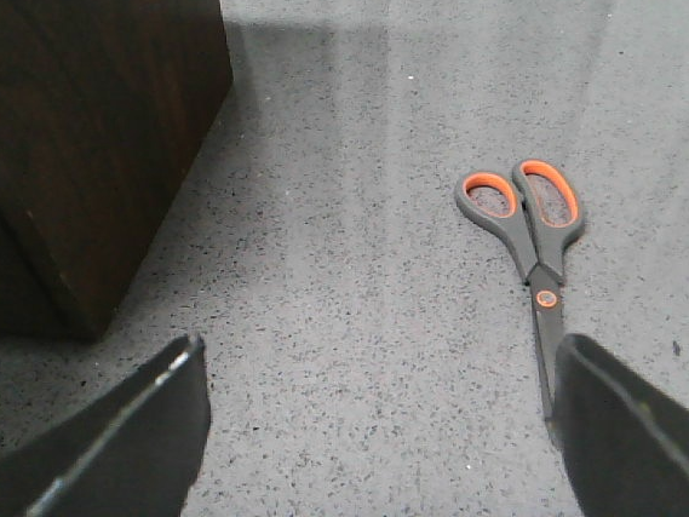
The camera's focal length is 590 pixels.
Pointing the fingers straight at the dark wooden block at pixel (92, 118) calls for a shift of 5 inches to the left and 1 inch up.
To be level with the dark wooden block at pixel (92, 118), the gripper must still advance 7 inches.
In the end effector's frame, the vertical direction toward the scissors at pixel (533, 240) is down.
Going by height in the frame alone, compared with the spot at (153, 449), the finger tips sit higher.
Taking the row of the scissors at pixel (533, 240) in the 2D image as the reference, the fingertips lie below it.
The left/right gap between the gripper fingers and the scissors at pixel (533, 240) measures 4 inches to the right.
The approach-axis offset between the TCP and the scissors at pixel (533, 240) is 9 inches.
